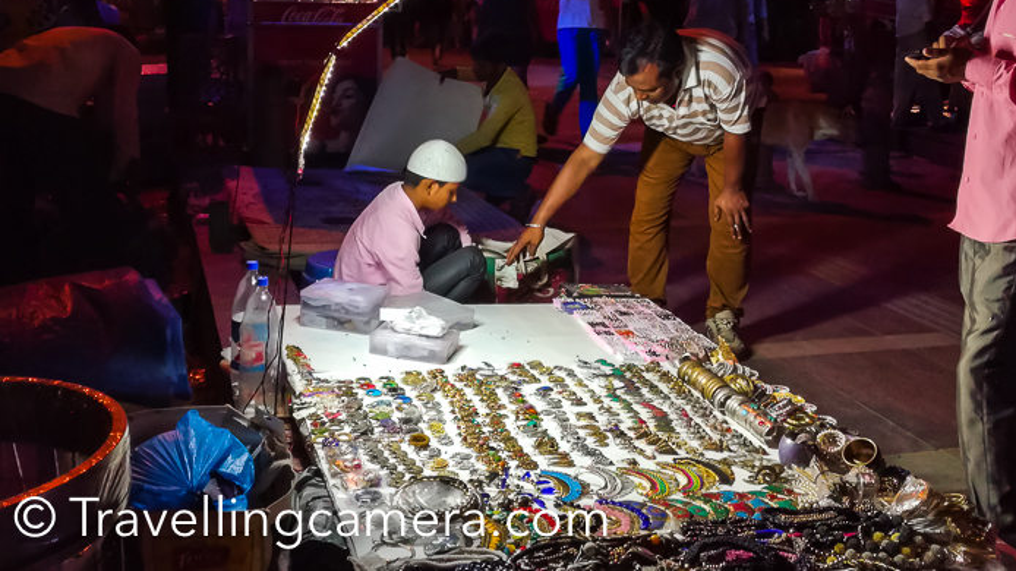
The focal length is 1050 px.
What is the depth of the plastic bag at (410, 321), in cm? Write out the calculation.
Edges: (380, 316), (447, 324)
Real size ≈ 23.0 cm
Size in pixels = sqrt((447 - 380)^2 + (324 - 316)^2) = 67 px
Depth = focal length * real size / size in pixels = 1050 * 23.0 / 67 = 360.4 cm
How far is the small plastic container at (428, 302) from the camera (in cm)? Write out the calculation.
Edges: (383, 302), (474, 315)
Real size ≈ 33.3 cm
Size in pixels = sqrt((474 - 383)^2 + (315 - 302)^2) = 92 px
Depth = focal length * real size / size in pixels = 1050 * 33.3 / 92 = 380.1 cm
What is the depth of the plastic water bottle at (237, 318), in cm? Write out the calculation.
Edges: (256, 260), (232, 368)
Real size ≈ 38.4 cm
Size in pixels = sqrt((256 - 232)^2 + (368 - 260)^2) = 111 px
Depth = focal length * real size / size in pixels = 1050 * 38.4 / 111 = 363.2 cm
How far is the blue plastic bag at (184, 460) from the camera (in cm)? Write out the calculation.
Edges: (131, 460), (253, 460)
Real size ≈ 28.0 cm
Size in pixels = 253 - 131 = 122 px
Depth = focal length * real size / size in pixels = 1050 * 28.0 / 122 = 241.0 cm
